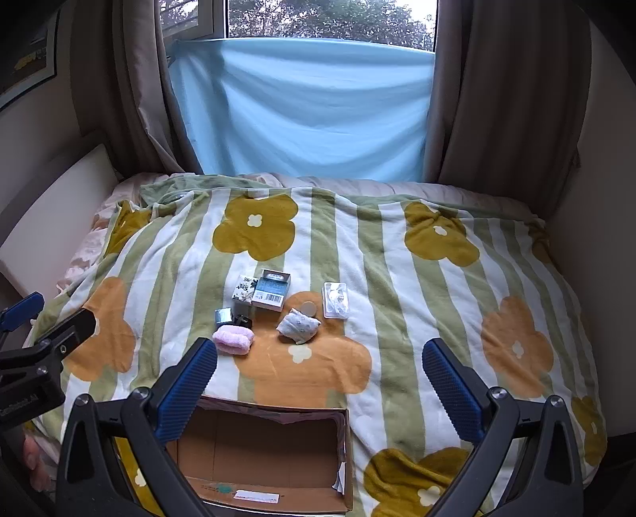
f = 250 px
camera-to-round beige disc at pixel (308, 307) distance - 502mm
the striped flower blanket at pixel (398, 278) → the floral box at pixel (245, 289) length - 363mm
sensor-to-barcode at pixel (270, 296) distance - 511mm
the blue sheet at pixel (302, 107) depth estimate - 832mm
